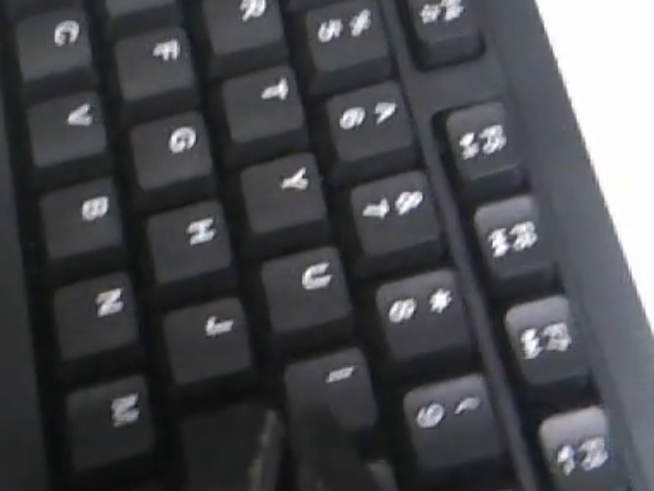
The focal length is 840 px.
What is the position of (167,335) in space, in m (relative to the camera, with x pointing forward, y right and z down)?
(0.148, -0.028, 0.016)

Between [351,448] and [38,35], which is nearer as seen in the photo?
[351,448]

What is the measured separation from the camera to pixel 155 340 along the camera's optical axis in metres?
0.15

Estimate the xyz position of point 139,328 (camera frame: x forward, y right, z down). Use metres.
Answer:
(0.149, -0.033, 0.015)

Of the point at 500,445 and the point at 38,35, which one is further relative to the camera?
the point at 38,35

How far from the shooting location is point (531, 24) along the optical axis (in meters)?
0.17

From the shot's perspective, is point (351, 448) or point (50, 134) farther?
point (50, 134)

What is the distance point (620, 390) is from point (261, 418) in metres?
0.07

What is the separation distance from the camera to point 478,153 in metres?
0.16

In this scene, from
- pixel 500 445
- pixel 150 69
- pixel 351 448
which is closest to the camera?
pixel 351 448

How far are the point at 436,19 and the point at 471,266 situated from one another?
1.95 inches

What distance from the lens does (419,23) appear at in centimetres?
16.7

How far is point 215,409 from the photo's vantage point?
0.475 feet

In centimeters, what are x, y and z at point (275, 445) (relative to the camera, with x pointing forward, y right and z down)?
(10.0, -0.6, 2.4)

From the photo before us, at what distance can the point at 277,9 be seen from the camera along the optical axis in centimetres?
17.0

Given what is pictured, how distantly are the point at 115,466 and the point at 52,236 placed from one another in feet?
0.15

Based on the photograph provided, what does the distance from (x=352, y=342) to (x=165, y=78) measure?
6.3cm

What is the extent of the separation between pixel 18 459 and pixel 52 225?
4.3 cm

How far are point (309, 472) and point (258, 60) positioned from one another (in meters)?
0.10

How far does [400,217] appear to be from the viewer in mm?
154

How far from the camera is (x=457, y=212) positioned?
15.7 cm

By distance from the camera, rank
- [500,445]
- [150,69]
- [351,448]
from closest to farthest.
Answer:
[351,448]
[500,445]
[150,69]

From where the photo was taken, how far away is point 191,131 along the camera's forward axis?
161 millimetres
